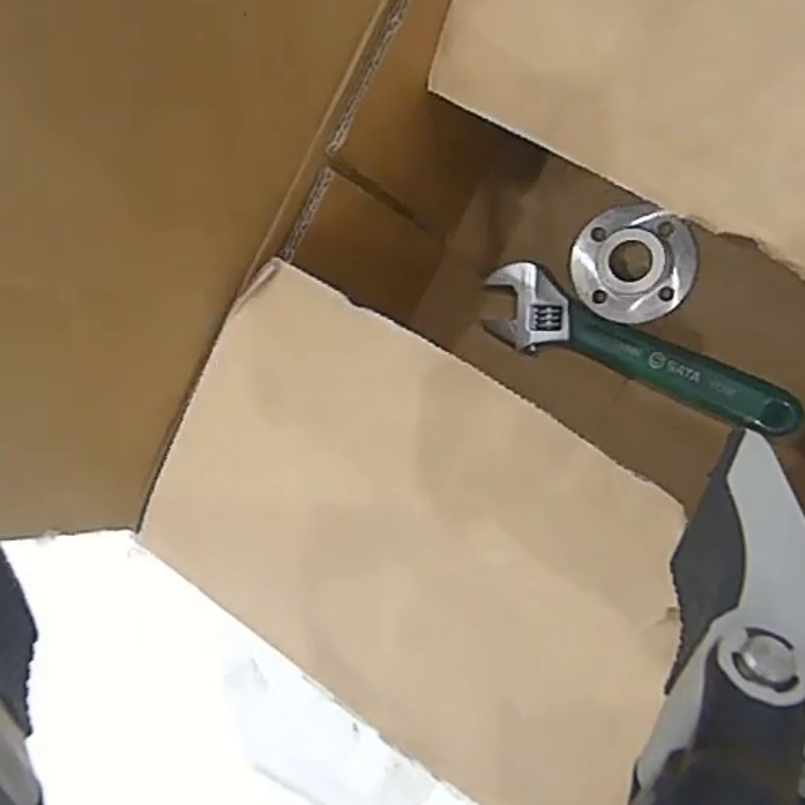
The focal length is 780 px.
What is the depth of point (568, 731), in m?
0.243
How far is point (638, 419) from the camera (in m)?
0.374
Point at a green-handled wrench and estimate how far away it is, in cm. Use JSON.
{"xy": [544, 312], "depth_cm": 37.3}
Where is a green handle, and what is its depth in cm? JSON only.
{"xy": [703, 383], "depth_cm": 34.0}
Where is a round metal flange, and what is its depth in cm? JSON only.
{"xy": [638, 258], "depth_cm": 36.4}
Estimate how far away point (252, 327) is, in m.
0.298
